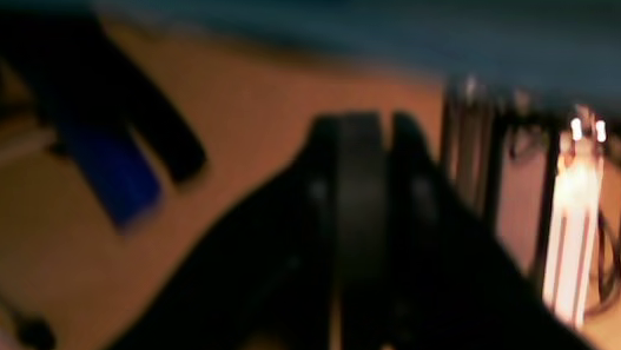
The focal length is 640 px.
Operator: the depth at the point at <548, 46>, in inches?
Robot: 5.4 in
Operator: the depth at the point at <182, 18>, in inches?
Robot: 5.4 in
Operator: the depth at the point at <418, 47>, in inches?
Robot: 5.6 in
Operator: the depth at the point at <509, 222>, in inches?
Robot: 34.3 in
